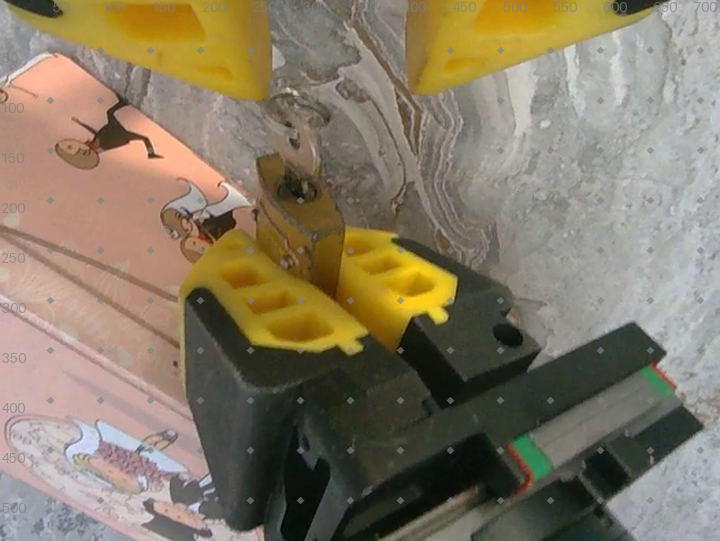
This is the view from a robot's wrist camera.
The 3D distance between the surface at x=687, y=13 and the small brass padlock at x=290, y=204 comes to ten centimetres.
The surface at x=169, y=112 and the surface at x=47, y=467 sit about fifteen centimetres from each other.
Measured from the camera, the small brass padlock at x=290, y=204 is eleven centimetres away.
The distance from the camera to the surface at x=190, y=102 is eighteen centimetres.
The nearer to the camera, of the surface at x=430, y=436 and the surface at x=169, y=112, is the surface at x=430, y=436.
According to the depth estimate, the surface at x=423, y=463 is seven centimetres from the camera.
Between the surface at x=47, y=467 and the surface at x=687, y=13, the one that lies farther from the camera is the surface at x=47, y=467.
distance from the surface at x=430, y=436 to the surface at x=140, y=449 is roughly thirteen centimetres
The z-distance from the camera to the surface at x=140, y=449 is seventeen centimetres.
